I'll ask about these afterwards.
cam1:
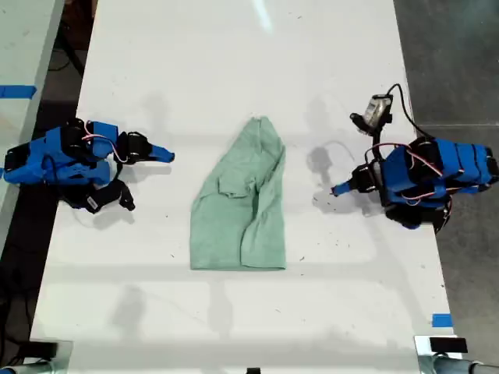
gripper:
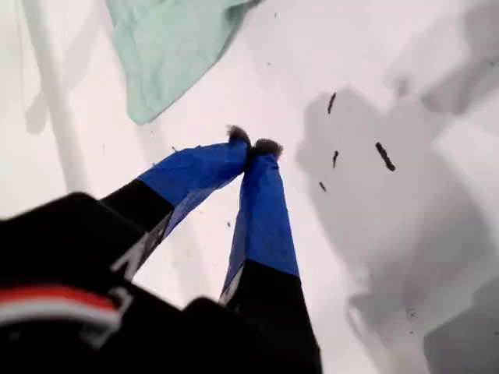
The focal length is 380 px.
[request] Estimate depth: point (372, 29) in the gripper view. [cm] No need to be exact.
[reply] 19
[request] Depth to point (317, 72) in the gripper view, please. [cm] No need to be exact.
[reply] 21
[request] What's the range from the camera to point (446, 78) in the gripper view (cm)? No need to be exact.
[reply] 17
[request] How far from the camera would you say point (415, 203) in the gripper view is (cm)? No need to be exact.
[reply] 19
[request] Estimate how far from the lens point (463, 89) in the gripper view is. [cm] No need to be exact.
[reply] 17
